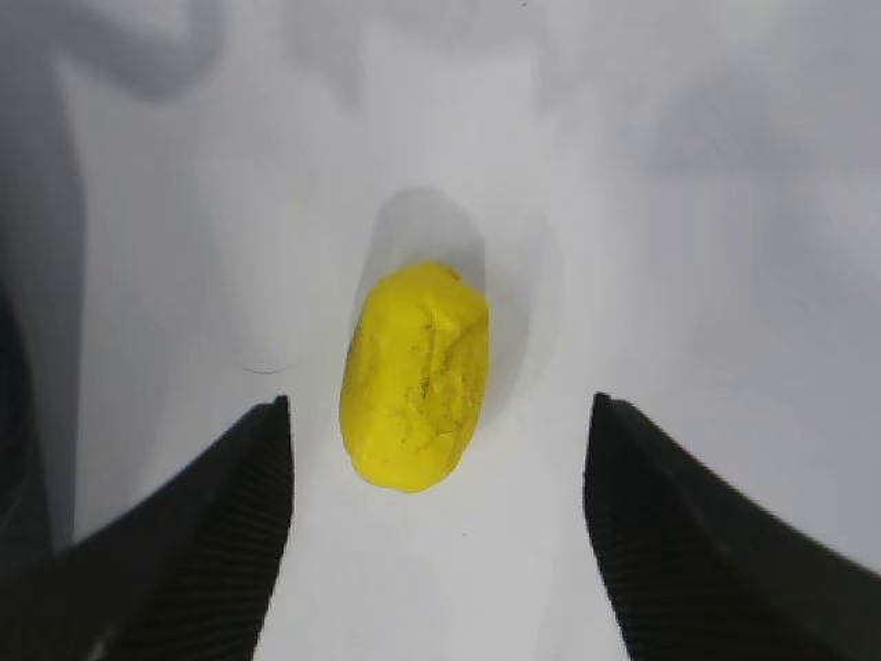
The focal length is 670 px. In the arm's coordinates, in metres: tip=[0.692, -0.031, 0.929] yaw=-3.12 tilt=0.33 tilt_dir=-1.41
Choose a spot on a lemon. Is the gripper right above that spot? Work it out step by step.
Lemon: at (416, 373)
Spot straight below the gripper: (443, 371)
Gap right in the picture ≈ -0.007 m
Gap up in the picture ≈ 0.000 m
Picture right, in the arm's axes = (cos(yaw), sin(yaw)) = (cos(-3.12), sin(-3.12)) = (-1.000, -0.022)
Picture up, in the arm's axes = (-sin(yaw), cos(yaw)) = (0.022, -1.000)
Move = gap right × picture right + gap up × picture up = -0.007 × (-1.000, -0.022) + 0.000 × (0.022, -1.000) = (0.007, 0.000) m
Goal = tip + move = (0.692, -0.031) + (0.007, 0.000) = (0.699, -0.031) m
Length of the move = √(0.007² + 0.000²) = 0.007 m
Lined up (within 0.02 m)? 0.007 < 0.02, so yes
